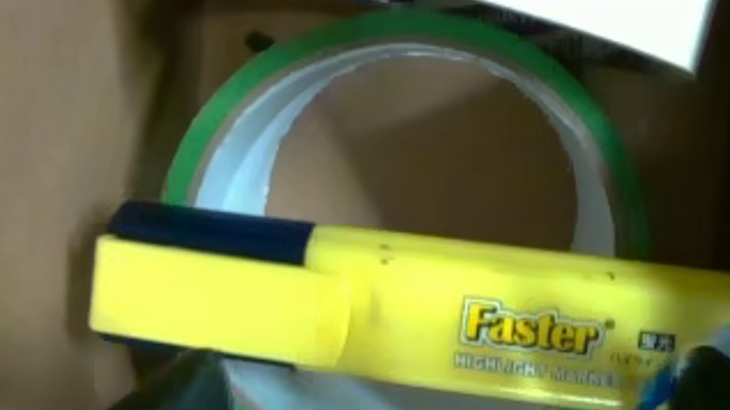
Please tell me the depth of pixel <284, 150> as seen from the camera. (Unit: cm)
18.8 centimeters
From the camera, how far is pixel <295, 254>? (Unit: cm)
12.1 centimeters
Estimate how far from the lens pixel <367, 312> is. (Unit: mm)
121 millimeters
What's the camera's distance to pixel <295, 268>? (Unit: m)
0.120 meters
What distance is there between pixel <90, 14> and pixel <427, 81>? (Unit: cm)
7.6 centimeters
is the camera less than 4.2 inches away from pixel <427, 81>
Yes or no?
no
